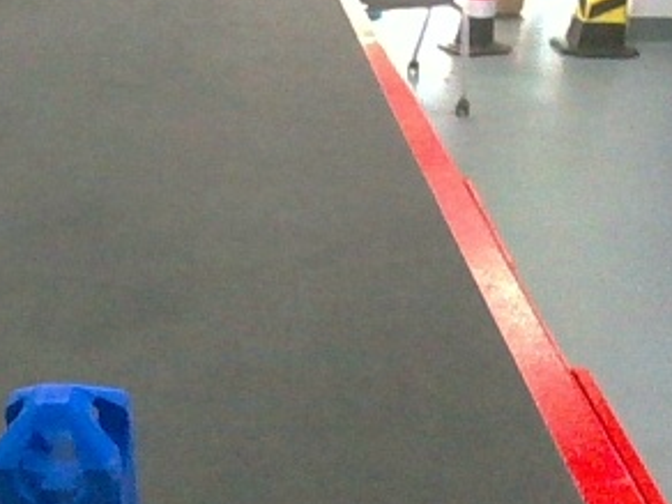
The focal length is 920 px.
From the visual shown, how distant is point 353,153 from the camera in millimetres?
817

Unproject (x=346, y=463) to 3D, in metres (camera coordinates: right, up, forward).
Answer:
(0.004, -0.100, 0.433)

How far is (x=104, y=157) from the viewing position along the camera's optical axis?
78.0 cm

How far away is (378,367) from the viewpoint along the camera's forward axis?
51.3 cm

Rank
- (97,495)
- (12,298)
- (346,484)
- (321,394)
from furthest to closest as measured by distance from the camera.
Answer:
(12,298), (321,394), (346,484), (97,495)

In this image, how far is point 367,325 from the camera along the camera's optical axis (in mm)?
553

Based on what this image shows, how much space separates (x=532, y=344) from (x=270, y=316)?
0.154m

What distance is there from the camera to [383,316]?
1.846 ft

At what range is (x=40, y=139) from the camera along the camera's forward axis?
2.660 ft

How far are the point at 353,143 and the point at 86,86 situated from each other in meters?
0.308

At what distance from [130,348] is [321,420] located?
12.3 centimetres

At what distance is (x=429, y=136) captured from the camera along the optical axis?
2.792ft

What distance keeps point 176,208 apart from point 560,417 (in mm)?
336

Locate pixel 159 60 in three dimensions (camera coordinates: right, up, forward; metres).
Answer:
(-0.199, 0.214, 1.035)

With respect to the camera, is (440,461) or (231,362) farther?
(231,362)

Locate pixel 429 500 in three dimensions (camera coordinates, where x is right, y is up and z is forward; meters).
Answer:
(0.041, -0.112, 0.412)

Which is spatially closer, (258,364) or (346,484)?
(346,484)

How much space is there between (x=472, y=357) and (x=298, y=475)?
0.482 ft

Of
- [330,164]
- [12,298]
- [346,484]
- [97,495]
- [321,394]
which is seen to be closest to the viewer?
[97,495]

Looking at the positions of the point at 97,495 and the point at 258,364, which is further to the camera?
the point at 258,364

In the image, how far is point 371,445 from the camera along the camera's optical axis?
0.448 m

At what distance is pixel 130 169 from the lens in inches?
29.96

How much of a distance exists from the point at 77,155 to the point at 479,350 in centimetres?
41.7
